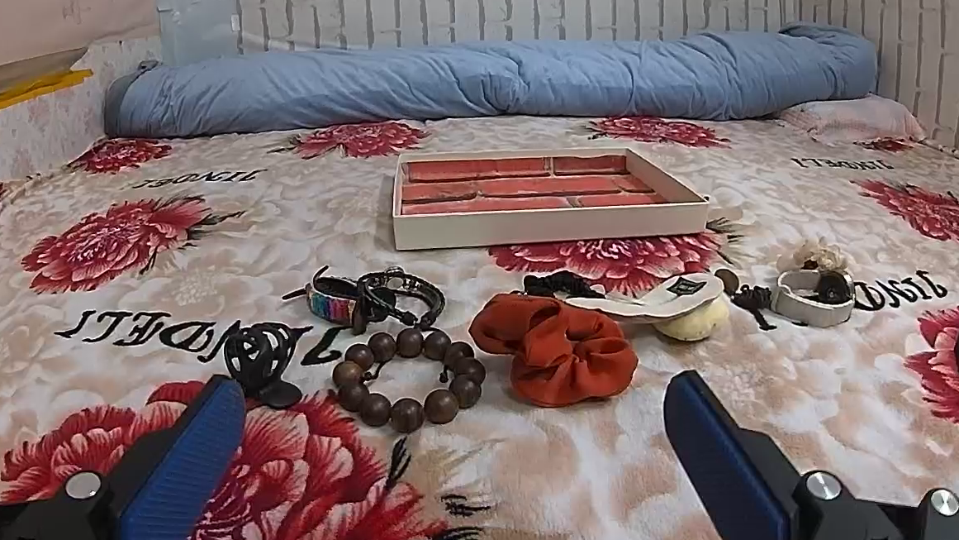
Lengthwise, the orange scrunchie at pixel 573,352 comes in at around 10.1 centimeters.
